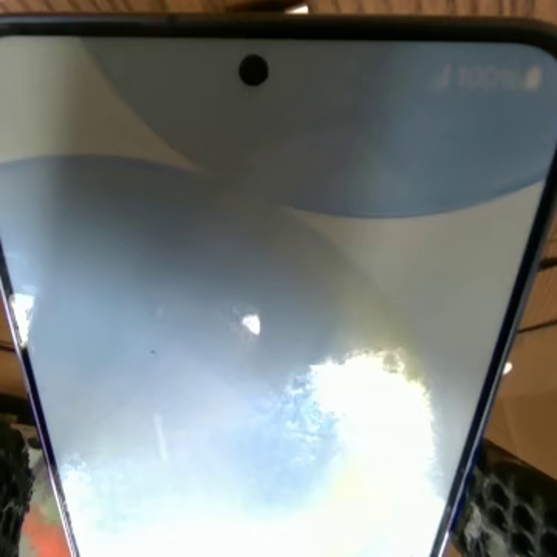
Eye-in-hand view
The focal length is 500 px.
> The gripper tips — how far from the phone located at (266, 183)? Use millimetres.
56
